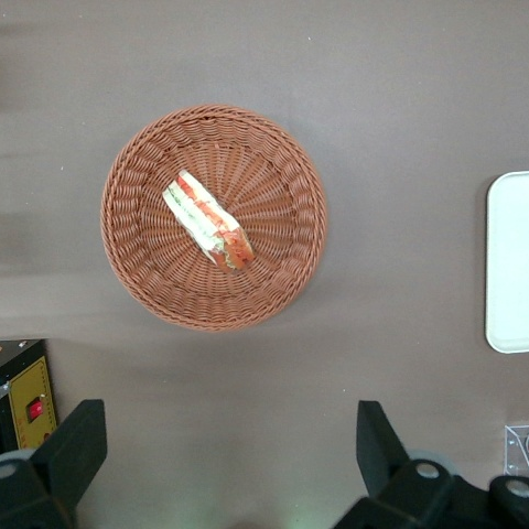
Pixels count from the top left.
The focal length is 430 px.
> fingers to the sandwich at <206, 218> how far
About 0.363 m
